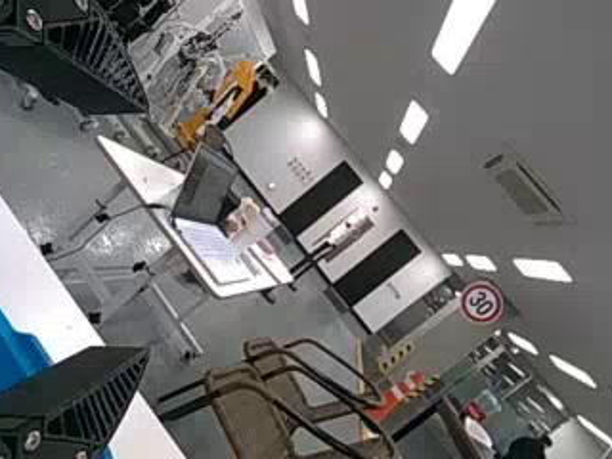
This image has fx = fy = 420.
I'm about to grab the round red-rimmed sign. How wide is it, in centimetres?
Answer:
45
